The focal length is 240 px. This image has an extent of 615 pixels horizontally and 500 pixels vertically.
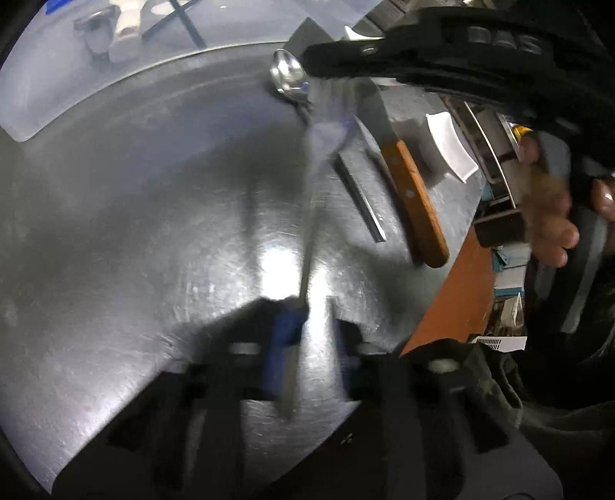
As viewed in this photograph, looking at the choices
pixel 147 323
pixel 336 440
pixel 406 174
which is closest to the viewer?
pixel 147 323

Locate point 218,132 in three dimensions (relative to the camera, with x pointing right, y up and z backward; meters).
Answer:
(-0.063, 0.082, -0.147)

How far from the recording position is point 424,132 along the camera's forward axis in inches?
8.98

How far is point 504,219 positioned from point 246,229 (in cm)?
245.3

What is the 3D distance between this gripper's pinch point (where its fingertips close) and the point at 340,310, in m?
0.043

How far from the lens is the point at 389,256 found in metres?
0.196

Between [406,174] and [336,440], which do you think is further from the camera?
[406,174]

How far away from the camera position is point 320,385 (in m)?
0.148

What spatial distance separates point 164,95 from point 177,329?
0.549ft

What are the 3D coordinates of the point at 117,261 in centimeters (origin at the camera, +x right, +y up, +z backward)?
(-11.0, -0.7, -10.5)

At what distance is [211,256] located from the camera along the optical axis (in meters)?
0.133

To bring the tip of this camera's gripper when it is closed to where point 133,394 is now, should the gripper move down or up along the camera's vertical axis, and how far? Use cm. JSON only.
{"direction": "down", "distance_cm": 5.2}

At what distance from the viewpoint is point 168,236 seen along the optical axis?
12.3cm

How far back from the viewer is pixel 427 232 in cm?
20.5

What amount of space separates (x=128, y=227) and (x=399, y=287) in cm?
21.1

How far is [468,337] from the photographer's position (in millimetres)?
1768

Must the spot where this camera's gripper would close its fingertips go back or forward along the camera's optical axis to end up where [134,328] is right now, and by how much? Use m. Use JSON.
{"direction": "back", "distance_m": 0.027}

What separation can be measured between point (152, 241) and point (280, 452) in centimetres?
16.6

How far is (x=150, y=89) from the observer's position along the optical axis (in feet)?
0.407

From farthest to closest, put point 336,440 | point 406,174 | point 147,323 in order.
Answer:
point 406,174, point 336,440, point 147,323

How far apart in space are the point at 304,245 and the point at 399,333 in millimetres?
116

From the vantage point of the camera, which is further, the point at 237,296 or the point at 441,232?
the point at 441,232

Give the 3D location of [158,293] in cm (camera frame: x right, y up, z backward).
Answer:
(-8.4, -2.5, -11.5)

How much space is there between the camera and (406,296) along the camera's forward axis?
199mm

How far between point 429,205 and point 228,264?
178mm

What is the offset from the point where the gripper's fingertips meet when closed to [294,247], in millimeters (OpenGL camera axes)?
(-8, 36, -27)

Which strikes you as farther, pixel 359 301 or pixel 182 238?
pixel 359 301
